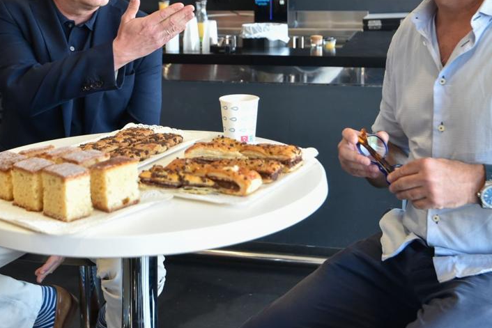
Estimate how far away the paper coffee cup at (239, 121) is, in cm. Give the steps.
Opposite edges: (240, 94), (240, 141)
Physical size: about 13.9 cm
Apparent size = 141 - 94 = 47 px
Focal length: about 720 px
Distance = focal length * physical size / apparent size = 720 * 13.9 / 47 = 212.9 cm
